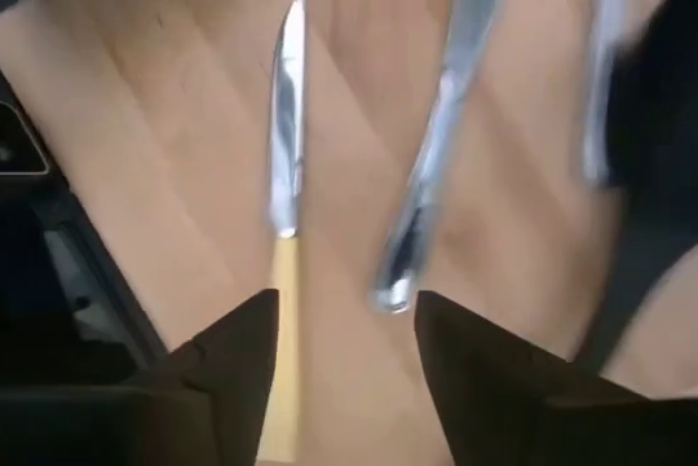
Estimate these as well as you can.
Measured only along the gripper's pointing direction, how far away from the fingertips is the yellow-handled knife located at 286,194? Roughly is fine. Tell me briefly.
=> About 4 in, forward only.
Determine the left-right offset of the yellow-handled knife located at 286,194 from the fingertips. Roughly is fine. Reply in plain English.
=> 1 in to the left to line up with the yellow-handled knife located at 286,194.
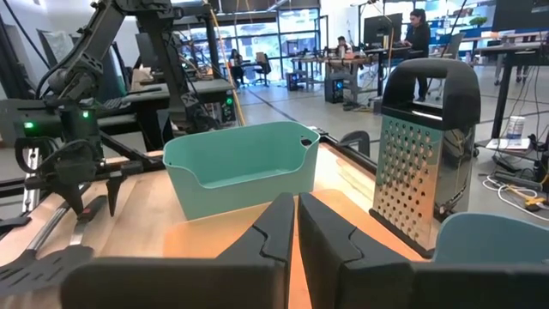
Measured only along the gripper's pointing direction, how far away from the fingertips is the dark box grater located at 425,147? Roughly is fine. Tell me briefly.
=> About 9 in, forward only.
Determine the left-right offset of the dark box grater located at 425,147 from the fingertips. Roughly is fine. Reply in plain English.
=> 7 in to the right to line up with the dark box grater located at 425,147.
